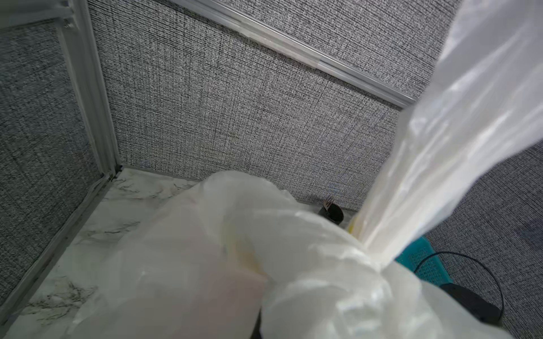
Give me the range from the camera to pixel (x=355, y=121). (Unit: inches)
24.0 in
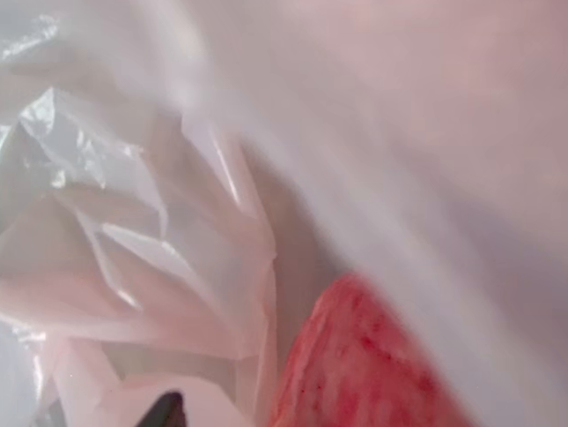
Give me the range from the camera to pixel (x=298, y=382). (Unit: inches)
5.3 in
